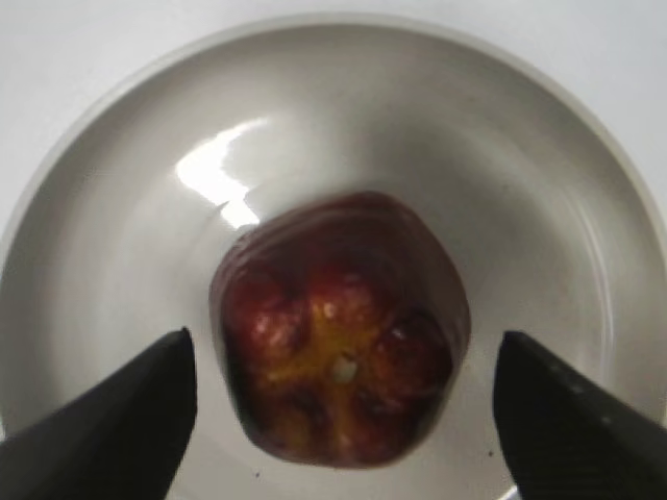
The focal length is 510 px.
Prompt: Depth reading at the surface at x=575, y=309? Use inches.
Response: About 6.8 inches

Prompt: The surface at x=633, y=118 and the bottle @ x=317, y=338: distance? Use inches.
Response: No bottle in view

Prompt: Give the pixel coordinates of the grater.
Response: Grater not found

